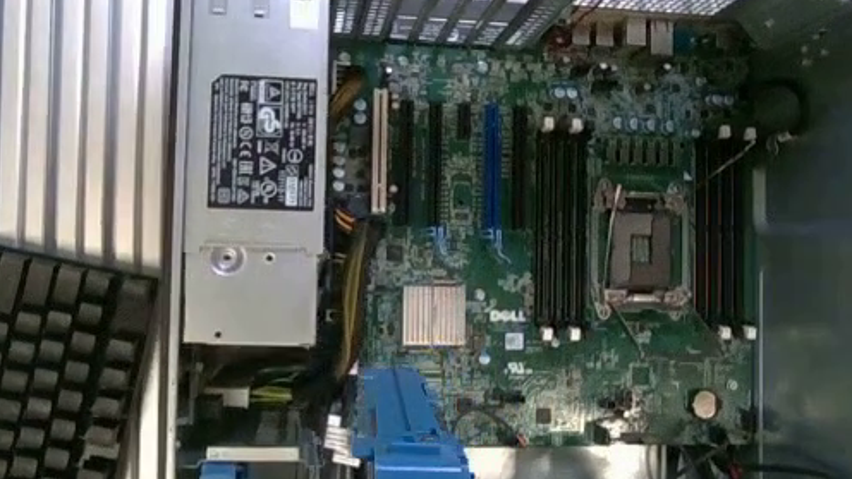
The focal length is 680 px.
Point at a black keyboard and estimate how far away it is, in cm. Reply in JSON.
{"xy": [38, 394], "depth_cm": 44.3}
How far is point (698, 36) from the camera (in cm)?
50.3
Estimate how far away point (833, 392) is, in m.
0.43
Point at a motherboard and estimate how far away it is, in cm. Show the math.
Location: (564, 278)
Endpoints: (541, 54), (546, 443)
Size in pixels = √((546 − 541)² + (443 − 54)²) = 389 px
Real size ≈ 28.5 cm
Depth = focal length × real size ÷ size in pixels = 680 × 28.5 ÷ 389 = 49.8 cm
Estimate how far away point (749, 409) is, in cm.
50.6
